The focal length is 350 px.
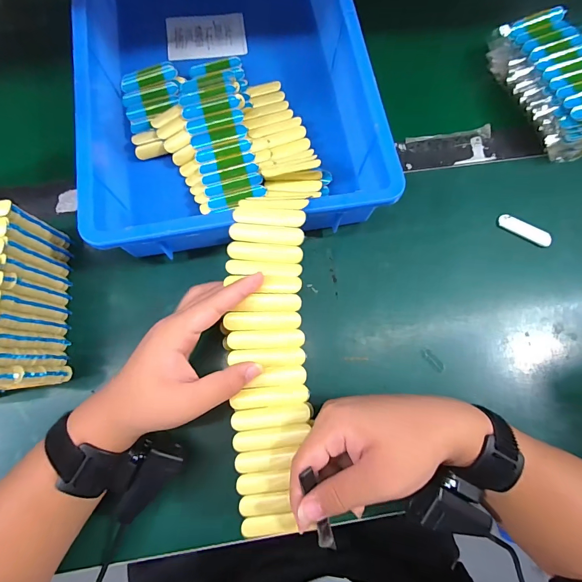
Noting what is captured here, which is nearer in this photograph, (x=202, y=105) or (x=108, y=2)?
(x=202, y=105)

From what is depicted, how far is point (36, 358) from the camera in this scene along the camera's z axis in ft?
1.01

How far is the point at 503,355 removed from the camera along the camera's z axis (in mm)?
370

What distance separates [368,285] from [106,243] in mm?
257

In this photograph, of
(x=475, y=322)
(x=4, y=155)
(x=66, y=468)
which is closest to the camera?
(x=66, y=468)

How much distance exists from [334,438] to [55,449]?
210 mm

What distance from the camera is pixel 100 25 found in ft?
1.32

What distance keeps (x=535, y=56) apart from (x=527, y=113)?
0.217 ft

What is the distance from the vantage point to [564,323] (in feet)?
1.24

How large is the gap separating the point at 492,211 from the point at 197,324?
351 millimetres

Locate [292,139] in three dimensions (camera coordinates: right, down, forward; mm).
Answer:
(2, -173, 399)

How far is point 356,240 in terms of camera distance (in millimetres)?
393

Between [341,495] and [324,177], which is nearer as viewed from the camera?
[341,495]

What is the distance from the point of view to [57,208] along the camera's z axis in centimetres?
39.2

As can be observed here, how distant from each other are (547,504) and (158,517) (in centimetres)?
33.0

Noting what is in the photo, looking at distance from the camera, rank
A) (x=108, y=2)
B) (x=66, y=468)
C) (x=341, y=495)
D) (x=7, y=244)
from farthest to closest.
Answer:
(x=108, y=2) → (x=7, y=244) → (x=66, y=468) → (x=341, y=495)

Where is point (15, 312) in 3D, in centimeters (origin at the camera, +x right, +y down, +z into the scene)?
(-23.1, 1.8, 29.4)

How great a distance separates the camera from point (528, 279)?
0.39 meters

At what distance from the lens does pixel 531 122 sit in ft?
1.32

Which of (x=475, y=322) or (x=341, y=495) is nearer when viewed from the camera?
(x=341, y=495)

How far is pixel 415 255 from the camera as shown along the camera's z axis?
1.263 ft

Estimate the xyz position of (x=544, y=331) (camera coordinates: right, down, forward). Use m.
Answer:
(0.271, 0.043, 0.374)

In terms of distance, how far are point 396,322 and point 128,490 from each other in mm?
289
